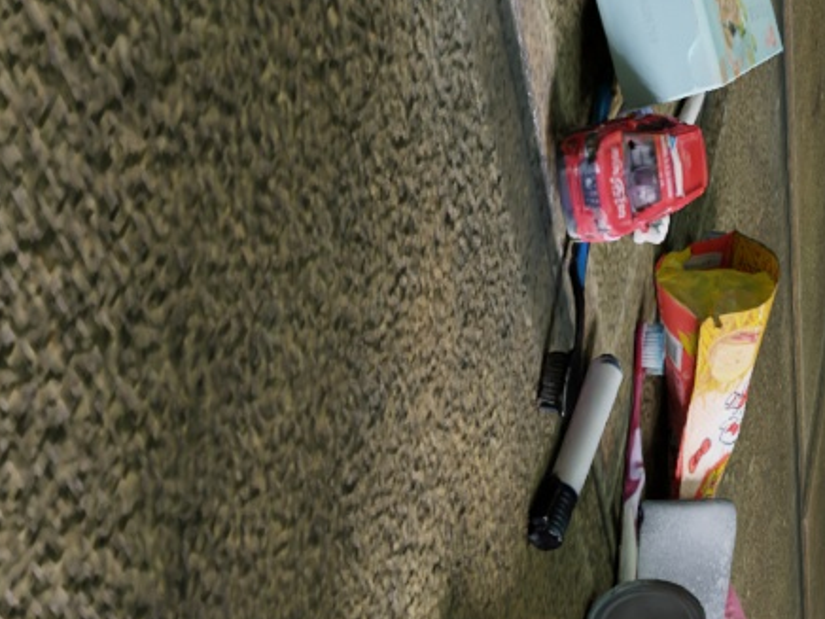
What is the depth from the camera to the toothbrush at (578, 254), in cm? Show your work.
Edges: (615, 90), (553, 413)
Actual size parallel to the image plane ~ 15.3 cm
Apparent size = sqrt((615 - 553)**2 + (413 - 90)**2) = 329 px
Focal length ~ 1740 px
Distance from the camera = focal length * actual size / apparent size = 1740 * 15.3 / 329 = 80.9 cm
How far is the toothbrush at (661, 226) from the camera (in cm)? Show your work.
Edges: (699, 91), (648, 244)
Actual size parallel to the image plane ~ 9.4 cm
Apparent size = sqrt((699 - 648)**2 + (244 - 91)**2) = 161 px
Distance from the camera = focal length * actual size / apparent size = 1740 * 9.4 / 161 = 101.6 cm
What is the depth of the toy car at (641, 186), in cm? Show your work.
Edges: (558, 178), (708, 178)
Actual size parallel to the image plane ~ 6.9 cm
Apparent size = 708 - 558 = 150 px
Distance from the camera = focal length * actual size / apparent size = 1740 * 6.9 / 150 = 80.0 cm
